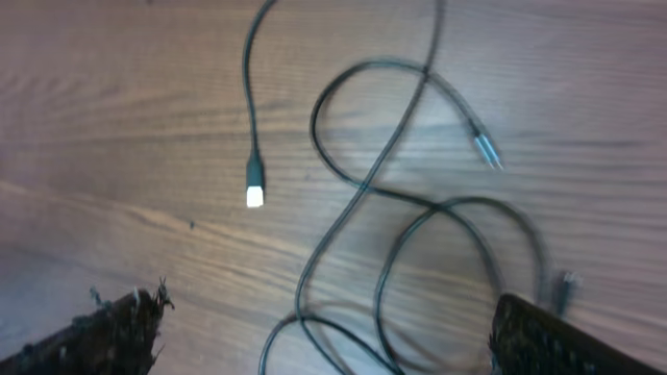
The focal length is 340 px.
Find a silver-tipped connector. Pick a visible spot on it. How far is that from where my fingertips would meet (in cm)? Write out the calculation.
Where the fingertips would meet: pixel (329, 309), depth ~ 9.5 cm
Silver-tipped connector: pixel (485, 146), depth ~ 25.7 cm
Forward = object depth - fingertip depth = 25.7 - 9.5 = 16.2 cm
Right of the fingertips ~ 11.8 cm
Down from the fingertips ~ -6.5 cm
Total distance = sqrt(forward**2 + right**2 + down**2) = sqrt(16.2**2 + 11.8**2 + (-6.5)**2) = 21.1 cm
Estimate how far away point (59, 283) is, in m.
0.371
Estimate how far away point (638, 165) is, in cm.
23.4
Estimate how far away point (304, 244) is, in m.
0.298
